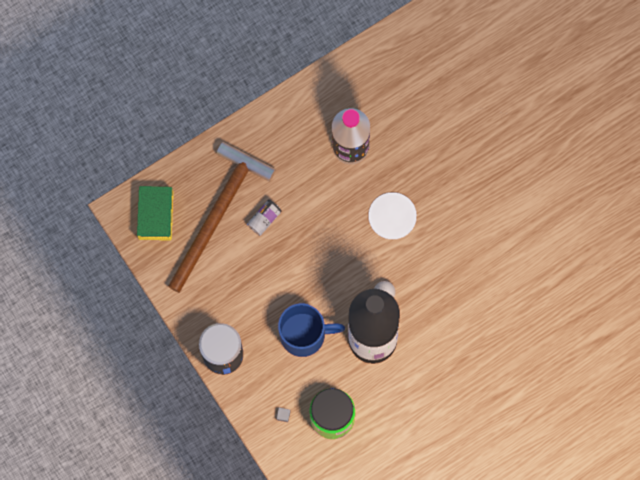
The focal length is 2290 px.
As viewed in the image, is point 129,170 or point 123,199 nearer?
point 123,199

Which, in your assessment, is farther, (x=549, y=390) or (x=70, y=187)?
(x=70, y=187)

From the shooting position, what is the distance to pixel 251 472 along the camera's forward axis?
477.6cm

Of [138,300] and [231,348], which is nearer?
[231,348]

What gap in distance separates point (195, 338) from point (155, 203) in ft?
0.843

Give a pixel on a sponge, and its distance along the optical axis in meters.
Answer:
[155, 213], 4.167 meters

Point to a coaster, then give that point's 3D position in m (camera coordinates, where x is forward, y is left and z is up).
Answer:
(392, 216), at (4.189, -0.133, 0.043)

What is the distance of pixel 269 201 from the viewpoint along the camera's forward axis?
4.172m

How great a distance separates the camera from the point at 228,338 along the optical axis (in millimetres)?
4031

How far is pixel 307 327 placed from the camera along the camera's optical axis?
4142 millimetres

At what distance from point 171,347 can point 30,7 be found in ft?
2.702

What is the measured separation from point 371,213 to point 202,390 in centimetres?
80.2

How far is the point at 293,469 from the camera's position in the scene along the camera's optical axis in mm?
4085

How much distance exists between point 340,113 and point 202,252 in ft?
1.182

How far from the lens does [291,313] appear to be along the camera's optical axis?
4119 mm

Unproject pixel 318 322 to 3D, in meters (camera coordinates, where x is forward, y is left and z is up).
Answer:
(4.144, 0.003, -0.149)

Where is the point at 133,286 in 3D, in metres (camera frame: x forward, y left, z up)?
(4.872, 0.397, -0.099)

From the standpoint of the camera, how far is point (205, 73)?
498.1 centimetres

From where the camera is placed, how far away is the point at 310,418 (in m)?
4.052
